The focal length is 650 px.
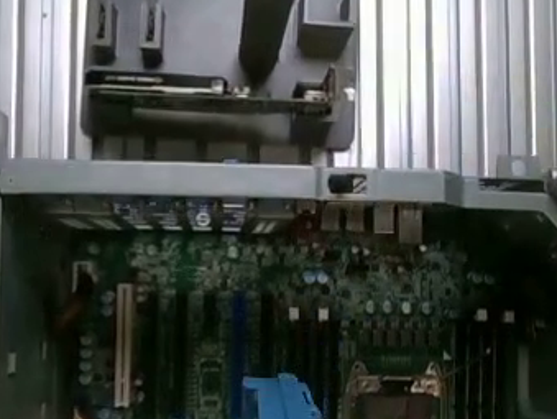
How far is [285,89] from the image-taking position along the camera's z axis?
50.0 centimetres

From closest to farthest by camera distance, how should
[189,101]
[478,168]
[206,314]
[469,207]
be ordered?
[469,207], [189,101], [206,314], [478,168]

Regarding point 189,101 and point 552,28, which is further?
point 552,28

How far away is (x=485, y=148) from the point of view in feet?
1.70

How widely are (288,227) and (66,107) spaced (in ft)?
0.62

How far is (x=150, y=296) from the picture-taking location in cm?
45.7

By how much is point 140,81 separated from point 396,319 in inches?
9.70

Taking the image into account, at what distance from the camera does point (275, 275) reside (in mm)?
473

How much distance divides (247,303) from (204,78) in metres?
0.16

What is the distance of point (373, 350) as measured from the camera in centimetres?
47.2

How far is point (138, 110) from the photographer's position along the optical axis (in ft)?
1.59

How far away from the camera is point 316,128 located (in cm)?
50.0

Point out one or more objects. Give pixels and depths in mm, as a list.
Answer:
- motherboard (209, 395): 456 mm

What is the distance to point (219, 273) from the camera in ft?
1.54

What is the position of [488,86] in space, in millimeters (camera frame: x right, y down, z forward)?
(164, -95, 524)

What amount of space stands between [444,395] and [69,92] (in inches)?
14.14

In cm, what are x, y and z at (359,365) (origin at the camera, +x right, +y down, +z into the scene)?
(5.9, 11.5, 47.0)

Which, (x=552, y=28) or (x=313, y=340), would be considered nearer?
(x=313, y=340)
